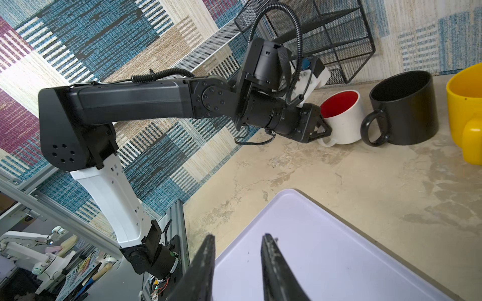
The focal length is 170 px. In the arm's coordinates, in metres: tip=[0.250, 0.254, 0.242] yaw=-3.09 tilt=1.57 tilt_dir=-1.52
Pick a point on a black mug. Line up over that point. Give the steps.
Black mug: at (409, 85)
Going straight down, the gripper lands: below the image
Error right in the image ≈ 0.288 m
Error up in the image ≈ 0.262 m
Image right, in the arm's axes = (cos(yaw), sin(yaw)) = (cos(-3.09), sin(-3.09)) = (-0.999, -0.052)
Image up, in the arm's axes = (-sin(yaw), cos(yaw)) = (0.052, -0.999)
Move = error right × image right + error up × image up = 0.288 × (-0.999, -0.052) + 0.262 × (0.052, -0.999) = (-0.274, -0.277) m
Goal = tip + move = (0.250, 0.254) + (-0.274, -0.277) = (-0.024, -0.023) m
Distance to move = √((-0.274)² + (-0.277)²) = 0.390 m
Lined up before the move (within 0.02 m)? 0.390 ≥ 0.02, so no
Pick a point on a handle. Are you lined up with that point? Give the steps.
Handle: at (377, 113)
Going straight down, the gripper lands: below the image
Error right in the image ≈ 0.211 m
Error up in the image ≈ 0.233 m
Image right, in the arm's axes = (cos(yaw), sin(yaw)) = (cos(-3.09), sin(-3.09)) = (-0.999, -0.052)
Image up, in the arm's axes = (-sin(yaw), cos(yaw)) = (0.052, -0.999)
Move = error right × image right + error up × image up = 0.211 × (-0.999, -0.052) + 0.233 × (0.052, -0.999) = (-0.199, -0.244) m
Goal = tip + move = (0.250, 0.254) + (-0.199, -0.244) = (0.051, 0.010) m
Distance to move = √((-0.199)² + (-0.244)²) = 0.315 m
Lined up (within 0.02 m)? 0.315 ≥ 0.02, so no
